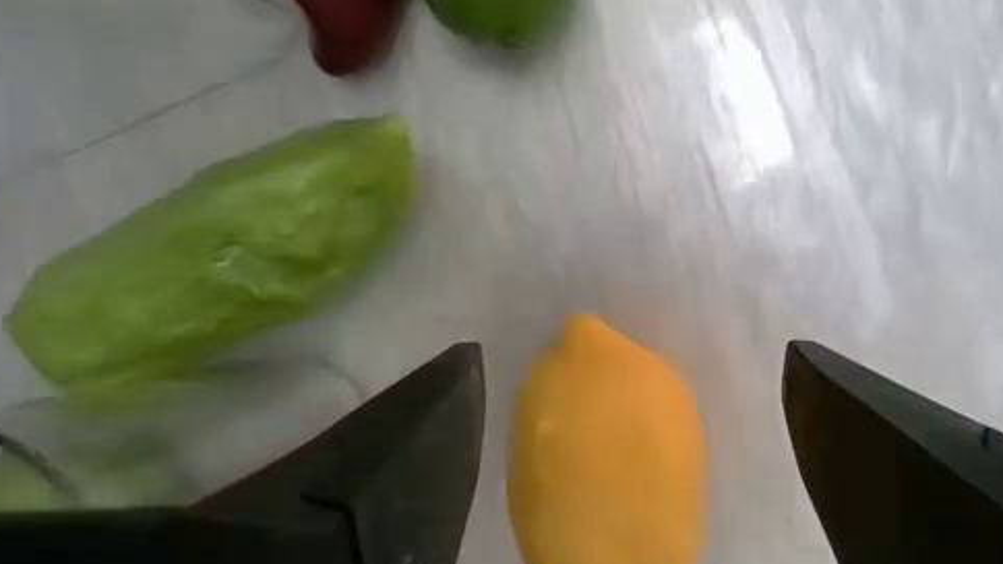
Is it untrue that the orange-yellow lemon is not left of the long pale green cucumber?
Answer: no
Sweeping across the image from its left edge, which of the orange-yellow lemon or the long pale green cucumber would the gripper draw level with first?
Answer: the long pale green cucumber
